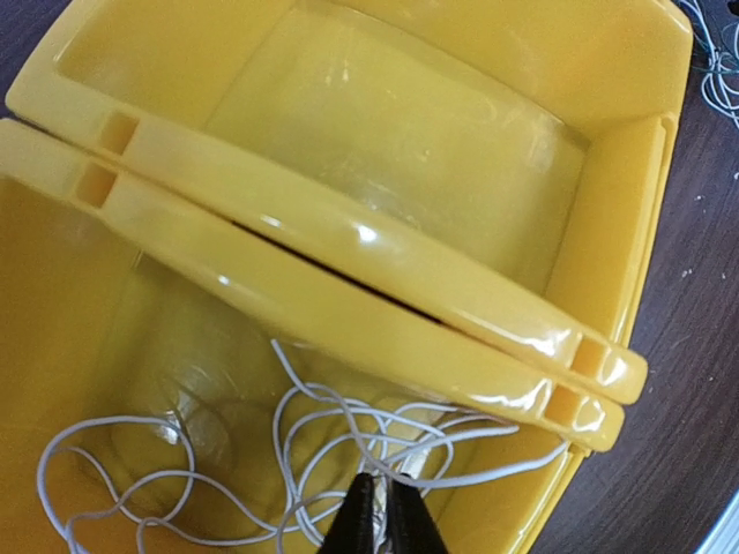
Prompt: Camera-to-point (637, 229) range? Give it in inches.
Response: 4.2 inches

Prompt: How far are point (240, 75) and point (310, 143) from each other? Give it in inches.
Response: 1.6 inches

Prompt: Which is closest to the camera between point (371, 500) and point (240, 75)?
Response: point (371, 500)

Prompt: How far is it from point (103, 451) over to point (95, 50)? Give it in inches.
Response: 5.3 inches

